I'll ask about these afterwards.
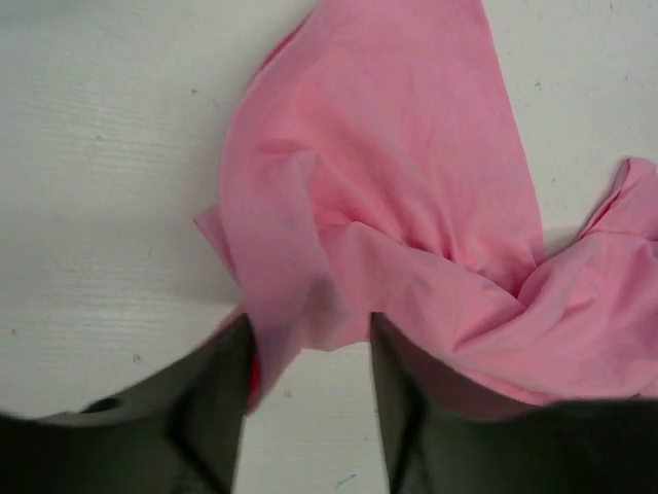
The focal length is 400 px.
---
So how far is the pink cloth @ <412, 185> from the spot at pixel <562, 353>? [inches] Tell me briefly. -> approx 6.8 in
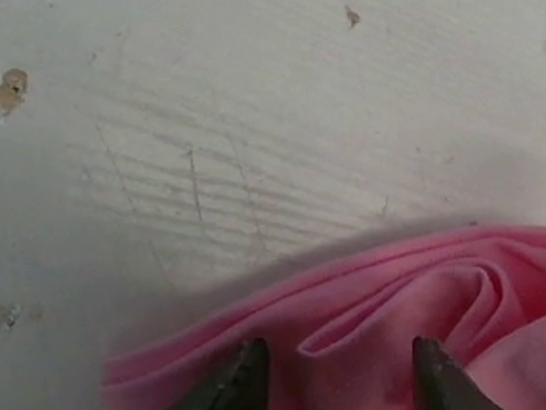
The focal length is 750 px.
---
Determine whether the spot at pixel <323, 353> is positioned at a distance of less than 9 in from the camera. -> Yes
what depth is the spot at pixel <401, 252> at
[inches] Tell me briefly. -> Close to 6.5 in.
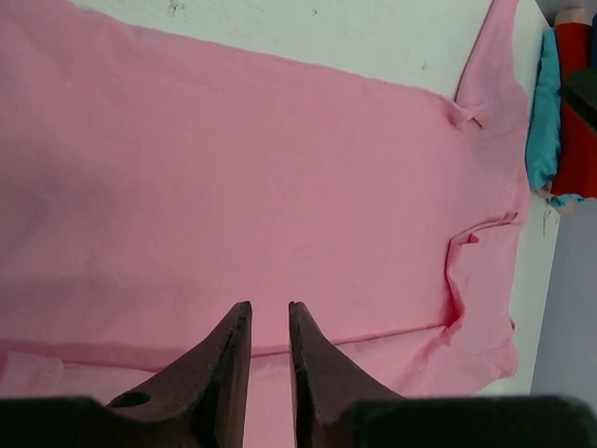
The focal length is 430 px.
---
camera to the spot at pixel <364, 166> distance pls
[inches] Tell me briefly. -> Approximately 13.0 in.
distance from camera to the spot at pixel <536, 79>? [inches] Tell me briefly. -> 23.2 in or so.
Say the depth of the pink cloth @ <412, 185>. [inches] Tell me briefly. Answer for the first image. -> 10.0 in or so.
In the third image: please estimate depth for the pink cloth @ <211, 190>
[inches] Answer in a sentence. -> The pink cloth @ <211, 190> sits about 9.2 in away.
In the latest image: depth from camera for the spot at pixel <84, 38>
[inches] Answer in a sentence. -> It's 7.1 in away.
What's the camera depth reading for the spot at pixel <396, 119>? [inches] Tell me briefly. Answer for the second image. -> Looks like 6.6 in.
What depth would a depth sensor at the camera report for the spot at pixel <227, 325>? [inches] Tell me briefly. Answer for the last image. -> Around 4.6 in.
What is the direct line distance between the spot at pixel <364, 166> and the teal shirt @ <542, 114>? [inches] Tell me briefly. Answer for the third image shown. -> Close to 15.4 in.
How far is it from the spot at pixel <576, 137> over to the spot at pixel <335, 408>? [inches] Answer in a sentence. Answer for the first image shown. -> My estimate is 10.6 in.
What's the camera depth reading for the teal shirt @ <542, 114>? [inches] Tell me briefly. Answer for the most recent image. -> Roughly 22.9 in.
